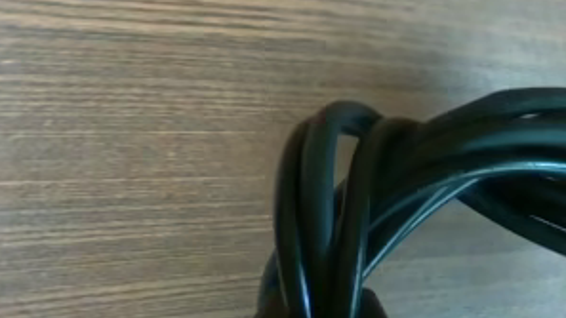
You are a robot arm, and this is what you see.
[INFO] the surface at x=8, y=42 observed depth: 0.180 m.
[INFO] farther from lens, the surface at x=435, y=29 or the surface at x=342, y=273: The surface at x=435, y=29.
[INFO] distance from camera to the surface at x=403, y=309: 0.241 m.
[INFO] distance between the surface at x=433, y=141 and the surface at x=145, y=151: 0.121 m.
